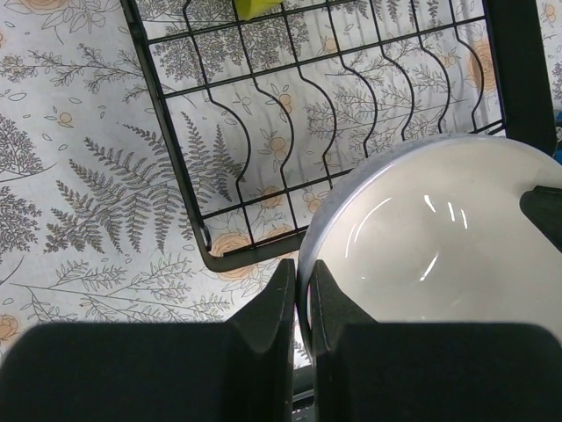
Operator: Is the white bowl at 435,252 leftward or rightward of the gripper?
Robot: right
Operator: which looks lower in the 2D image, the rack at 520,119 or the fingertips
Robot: the fingertips
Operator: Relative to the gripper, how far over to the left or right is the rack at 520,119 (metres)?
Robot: right by 0.182 m
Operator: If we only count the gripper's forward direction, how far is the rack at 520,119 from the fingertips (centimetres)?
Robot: 18.9 cm
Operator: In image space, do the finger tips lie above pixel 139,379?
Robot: yes
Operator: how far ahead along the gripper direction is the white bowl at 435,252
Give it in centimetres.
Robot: 2.3 cm
